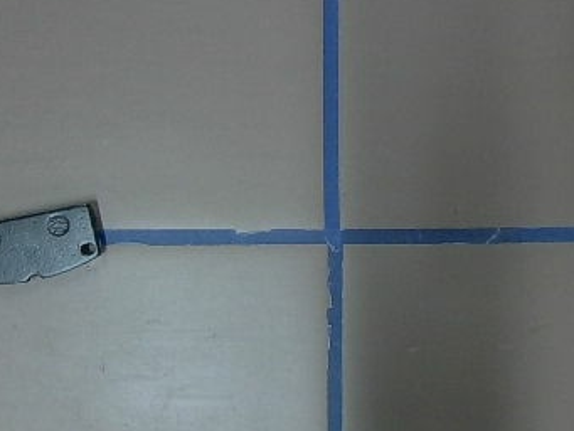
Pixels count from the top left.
> Camera distance of pixel <332, 403>? Round it. Write numbers in words.
Fifty-one centimetres.
> Compute the depth of pixel <369, 273> in camera coordinates. Round it. Write numbers in words.
Fifty centimetres.
> Report the depth value at pixel <563, 154>. Round it. Write numbers in words.
Fifty centimetres.
> How much distance separates the camera from pixel <138, 411>? Round it. Write numbers in words.
Fifty-one centimetres.
> What's the z-distance of pixel <298, 379> from the camera? Round it. Write numbers in words.
Fifty-one centimetres.
